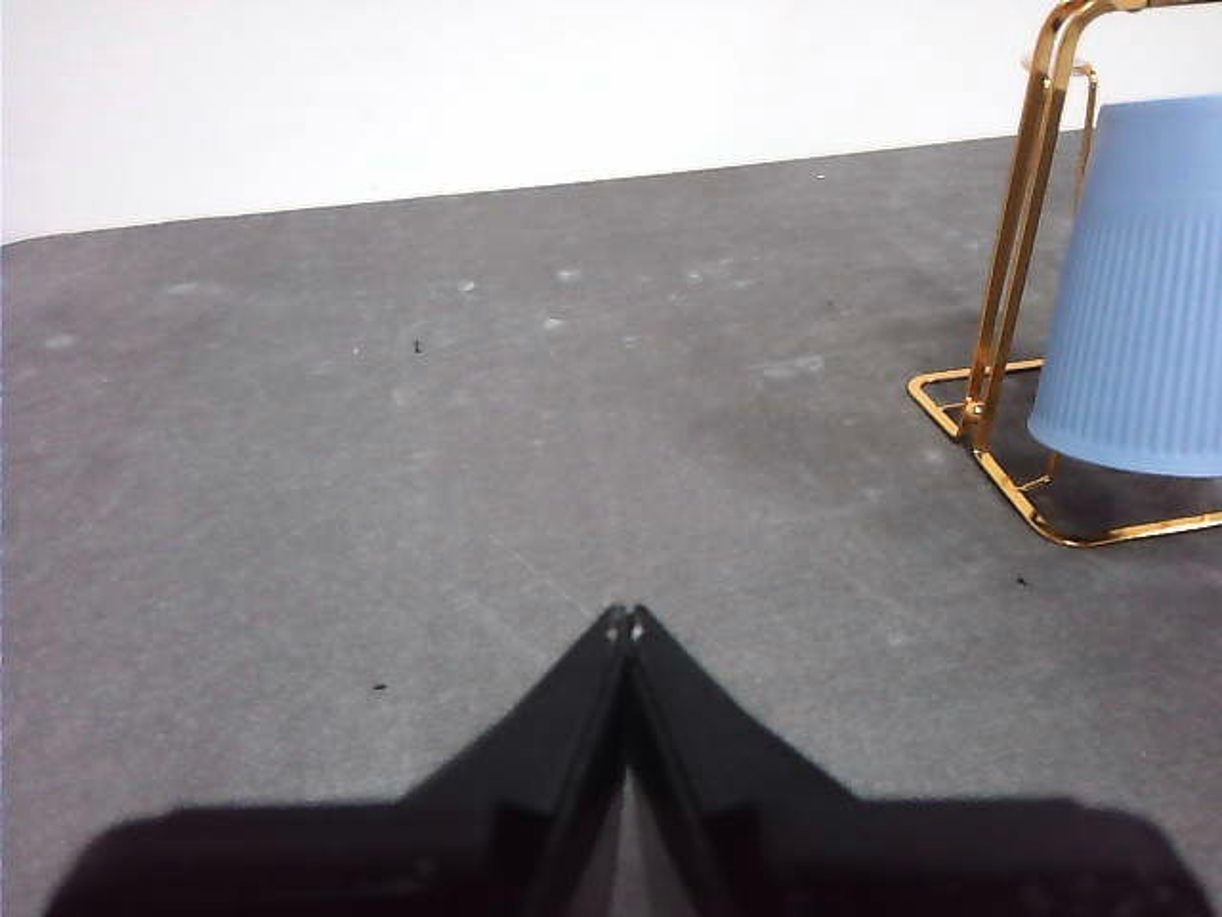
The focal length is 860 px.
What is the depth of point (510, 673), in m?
0.28
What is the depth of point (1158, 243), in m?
0.25
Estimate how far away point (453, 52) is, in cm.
64.1
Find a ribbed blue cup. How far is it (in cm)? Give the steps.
Location: (1131, 381)
Edge pixels: (1125, 104), (1125, 469)
Size in the image = 469 - 104 = 365 px
Actual size ≈ 10.9 cm
Depth = focal length · actual size / size in the image = 860 · 10.9 / 365 = 25.7 cm
